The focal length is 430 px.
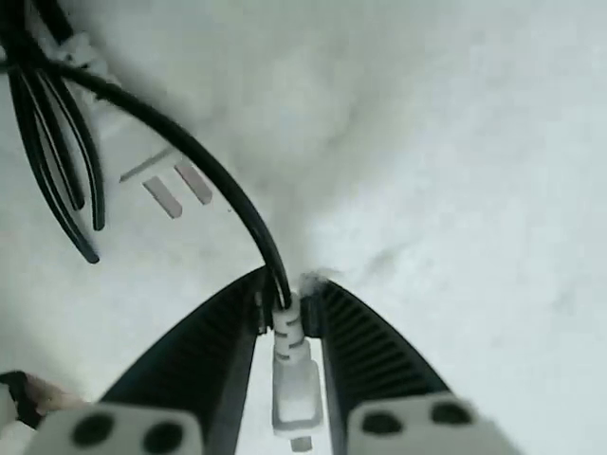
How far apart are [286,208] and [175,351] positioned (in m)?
0.056

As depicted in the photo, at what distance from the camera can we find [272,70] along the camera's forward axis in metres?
0.113

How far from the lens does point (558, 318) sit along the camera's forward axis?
0.143 metres

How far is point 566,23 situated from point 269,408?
0.573ft

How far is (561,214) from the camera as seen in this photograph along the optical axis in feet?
0.404

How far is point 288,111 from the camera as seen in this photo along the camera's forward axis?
11.8 cm

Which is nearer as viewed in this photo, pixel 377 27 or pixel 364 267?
pixel 377 27

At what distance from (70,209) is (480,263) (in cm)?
13.6

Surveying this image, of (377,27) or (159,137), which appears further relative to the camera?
(159,137)

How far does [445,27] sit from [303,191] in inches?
2.26

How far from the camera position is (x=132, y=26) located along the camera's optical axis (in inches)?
4.39

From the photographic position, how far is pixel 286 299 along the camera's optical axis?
0.411 feet

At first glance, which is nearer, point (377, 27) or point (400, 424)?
point (400, 424)

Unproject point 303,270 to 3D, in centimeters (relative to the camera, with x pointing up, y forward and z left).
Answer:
(-1.7, 14.8, -0.2)

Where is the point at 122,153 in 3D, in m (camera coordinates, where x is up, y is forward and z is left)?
(0.021, 0.132, 0.053)

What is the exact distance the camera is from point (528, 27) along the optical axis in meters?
0.099

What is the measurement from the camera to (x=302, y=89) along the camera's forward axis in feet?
0.375

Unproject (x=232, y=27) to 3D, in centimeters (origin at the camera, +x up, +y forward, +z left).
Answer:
(4.9, 10.8, 1.6)

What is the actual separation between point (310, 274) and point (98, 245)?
0.251 ft

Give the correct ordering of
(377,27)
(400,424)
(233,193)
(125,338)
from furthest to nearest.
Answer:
(125,338) > (233,193) > (377,27) > (400,424)

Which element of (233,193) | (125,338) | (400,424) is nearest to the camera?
(400,424)

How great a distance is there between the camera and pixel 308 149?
12.3cm
